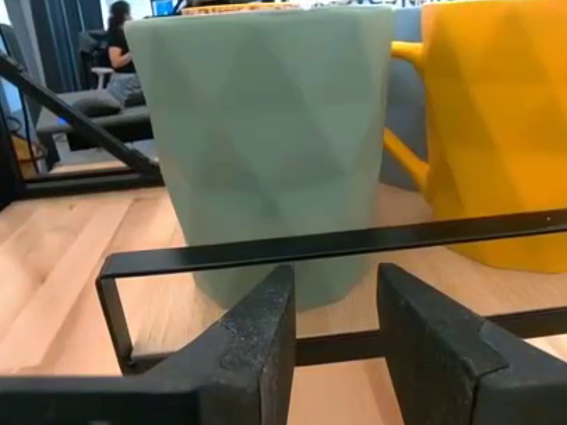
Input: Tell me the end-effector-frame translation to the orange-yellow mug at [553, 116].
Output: right 8.4 centimeters, up 2.6 centimeters, forward 7.3 centimeters
